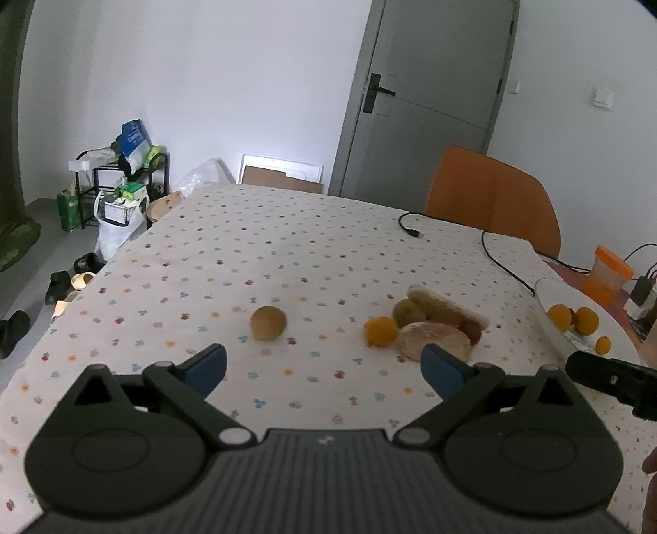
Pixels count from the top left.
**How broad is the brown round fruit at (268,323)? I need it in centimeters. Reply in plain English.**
Somewhere near 2.8 cm.

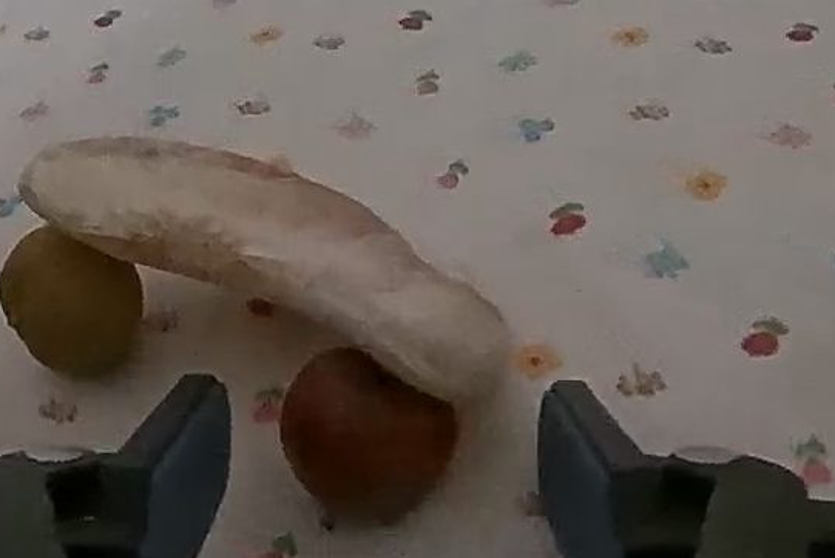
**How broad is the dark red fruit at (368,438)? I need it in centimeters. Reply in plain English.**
Somewhere near 2.6 cm.

